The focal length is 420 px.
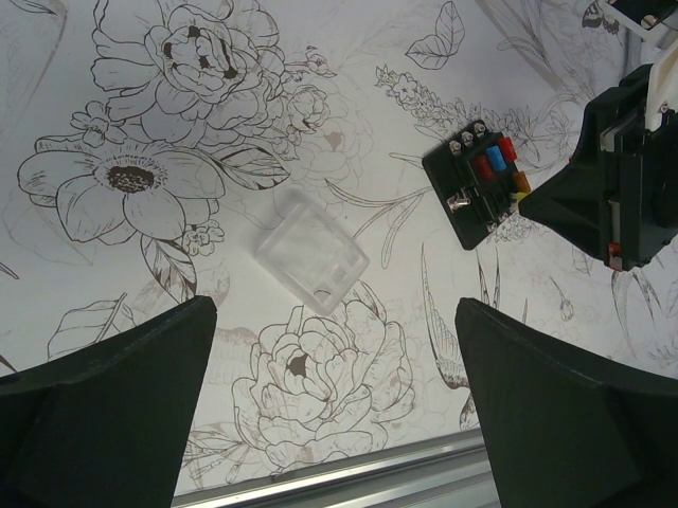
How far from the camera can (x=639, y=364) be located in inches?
18.51

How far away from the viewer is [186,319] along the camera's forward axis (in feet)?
0.401

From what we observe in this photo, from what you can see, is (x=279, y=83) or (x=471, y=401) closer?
(x=279, y=83)

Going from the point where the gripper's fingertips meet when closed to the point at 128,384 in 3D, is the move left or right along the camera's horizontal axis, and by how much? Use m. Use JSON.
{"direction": "left", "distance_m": 0.040}

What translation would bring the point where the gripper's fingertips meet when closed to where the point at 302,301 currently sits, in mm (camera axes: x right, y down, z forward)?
(-19, 12, 127)

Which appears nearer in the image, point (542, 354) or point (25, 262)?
point (542, 354)

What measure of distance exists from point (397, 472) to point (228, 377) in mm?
163

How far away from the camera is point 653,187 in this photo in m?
0.209

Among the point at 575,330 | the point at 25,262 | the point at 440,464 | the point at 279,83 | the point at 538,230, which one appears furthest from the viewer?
the point at 575,330

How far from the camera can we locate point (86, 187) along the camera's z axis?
8.58 inches

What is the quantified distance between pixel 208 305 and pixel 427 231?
0.700 feet

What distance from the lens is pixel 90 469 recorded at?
0.076 meters

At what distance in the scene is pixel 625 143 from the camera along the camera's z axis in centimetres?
19.7

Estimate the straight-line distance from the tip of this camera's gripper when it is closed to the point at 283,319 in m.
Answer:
0.128

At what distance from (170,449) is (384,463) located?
0.799ft

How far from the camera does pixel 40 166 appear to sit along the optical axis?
20.8 centimetres

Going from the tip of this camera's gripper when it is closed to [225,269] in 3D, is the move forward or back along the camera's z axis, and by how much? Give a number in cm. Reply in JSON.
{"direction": "forward", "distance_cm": 10.3}

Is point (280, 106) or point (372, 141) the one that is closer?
point (280, 106)

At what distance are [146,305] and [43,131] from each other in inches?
4.06

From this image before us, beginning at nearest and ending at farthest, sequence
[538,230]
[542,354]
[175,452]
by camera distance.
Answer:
[542,354] < [175,452] < [538,230]

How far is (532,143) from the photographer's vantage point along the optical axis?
0.371m

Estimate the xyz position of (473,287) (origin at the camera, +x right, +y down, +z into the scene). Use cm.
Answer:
(11.2, 2.7, 34.7)

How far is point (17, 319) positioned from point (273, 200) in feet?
0.492

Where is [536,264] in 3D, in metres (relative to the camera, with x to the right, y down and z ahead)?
(0.182, 0.008, 0.381)

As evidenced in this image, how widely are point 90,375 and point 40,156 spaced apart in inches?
7.18

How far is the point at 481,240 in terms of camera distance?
0.340 m

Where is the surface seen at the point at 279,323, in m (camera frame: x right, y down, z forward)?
(-0.039, 0.044, 0.271)
